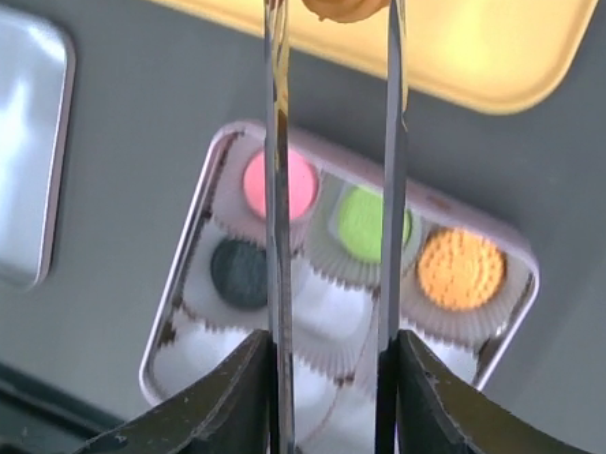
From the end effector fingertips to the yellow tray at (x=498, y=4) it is 8.7 inches.
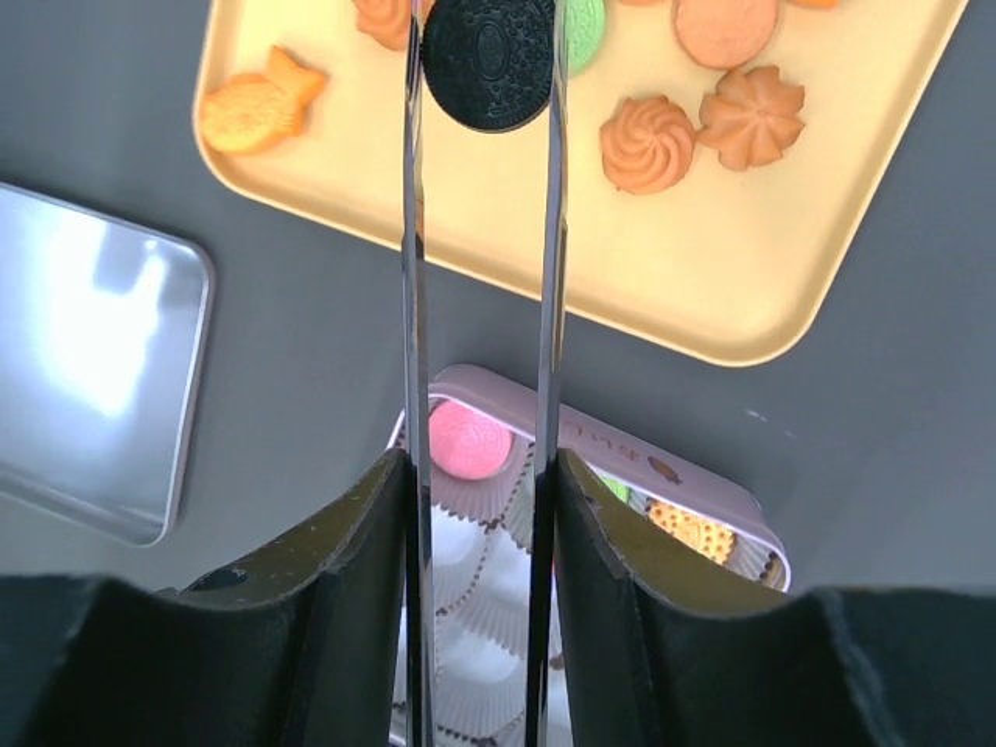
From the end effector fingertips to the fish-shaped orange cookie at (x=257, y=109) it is 8.9 inches.
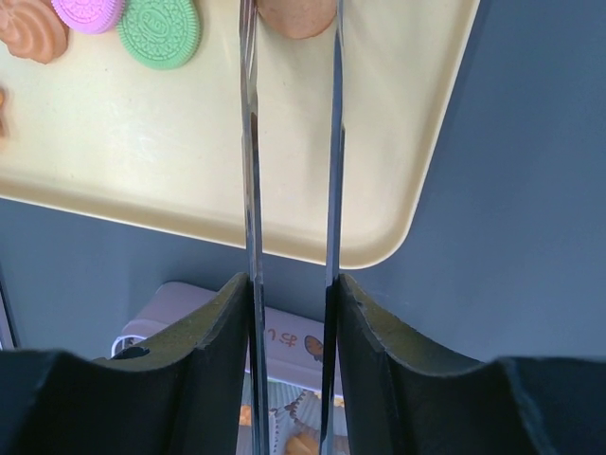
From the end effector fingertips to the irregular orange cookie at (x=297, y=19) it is 5.0 inches.
